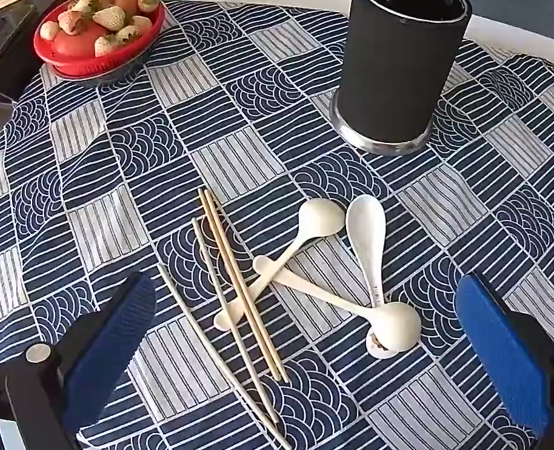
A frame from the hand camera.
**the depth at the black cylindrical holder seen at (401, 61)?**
270 millimetres.

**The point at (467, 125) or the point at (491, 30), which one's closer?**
The point at (467, 125).

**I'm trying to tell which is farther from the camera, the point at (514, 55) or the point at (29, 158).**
The point at (514, 55).

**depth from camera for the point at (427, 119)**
348 millimetres.

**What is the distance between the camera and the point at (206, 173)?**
368 millimetres.

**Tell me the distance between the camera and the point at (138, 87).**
418 millimetres.

